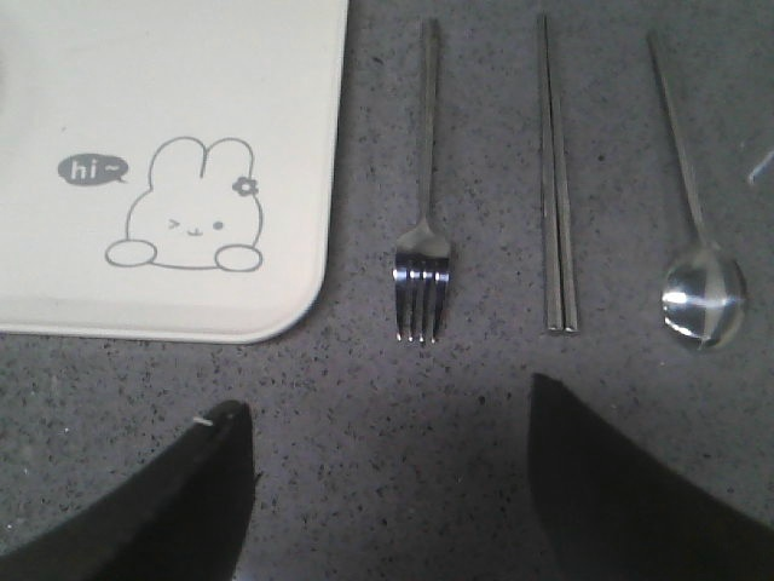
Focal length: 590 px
### Horizontally speaking, is the fork near 420,272 between the spoon near 705,289 and the left edge of the image? Answer in JSON.
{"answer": "yes"}

### Is pulling the fork near 420,272 to the right in the photo a way to move it away from the spoon near 705,289? Answer in JSON.
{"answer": "no"}

